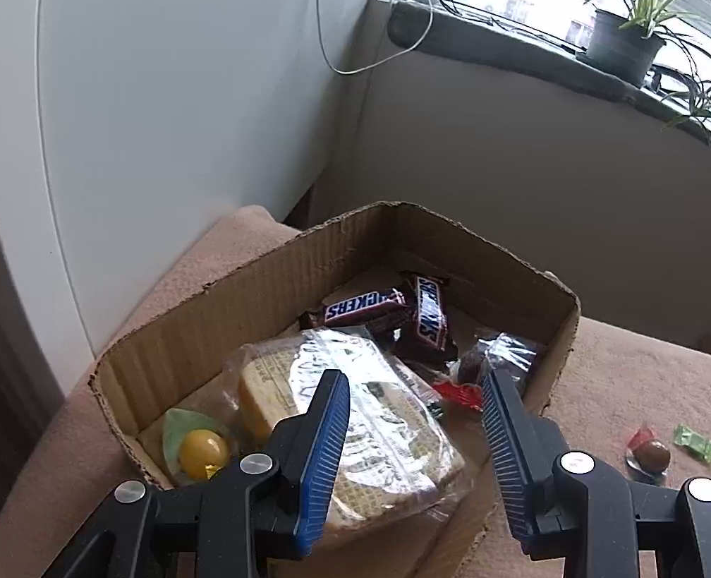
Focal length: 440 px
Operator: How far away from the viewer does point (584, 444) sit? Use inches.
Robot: around 10 inches
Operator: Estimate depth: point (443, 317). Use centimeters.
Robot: around 29 centimeters
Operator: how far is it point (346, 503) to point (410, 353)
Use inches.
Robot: around 5 inches
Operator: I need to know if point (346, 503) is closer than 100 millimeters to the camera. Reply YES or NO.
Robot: NO
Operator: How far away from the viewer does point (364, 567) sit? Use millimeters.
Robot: around 178 millimeters
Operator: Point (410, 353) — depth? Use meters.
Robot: around 0.28 meters
